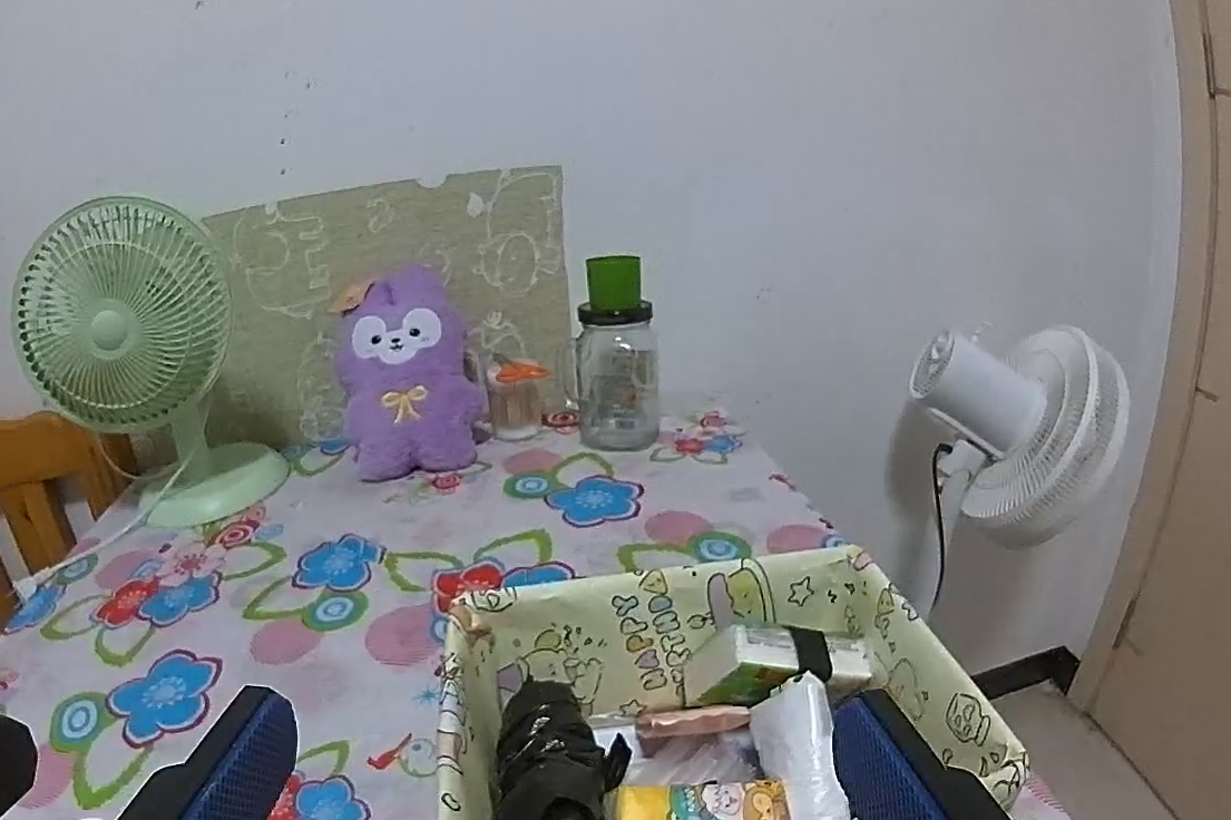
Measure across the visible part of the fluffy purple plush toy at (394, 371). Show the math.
Physical size ≈ 12.3 cm
Endpoints: (341, 380), (462, 362)
Size in the image = √((462 − 341)² + (380 − 362)²) = 122 px
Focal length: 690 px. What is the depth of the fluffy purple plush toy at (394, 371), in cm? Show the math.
Distance = focal length × physical size / size in the image = 690 × 12.3 / 122 = 69.6 cm
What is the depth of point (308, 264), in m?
0.689
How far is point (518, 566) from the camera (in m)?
0.500
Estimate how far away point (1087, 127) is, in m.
0.684
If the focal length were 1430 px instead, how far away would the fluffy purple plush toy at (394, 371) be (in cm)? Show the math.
Distance = focal length × physical size / size in the image = 1430 × 12.3 / 122 = 144.2 cm
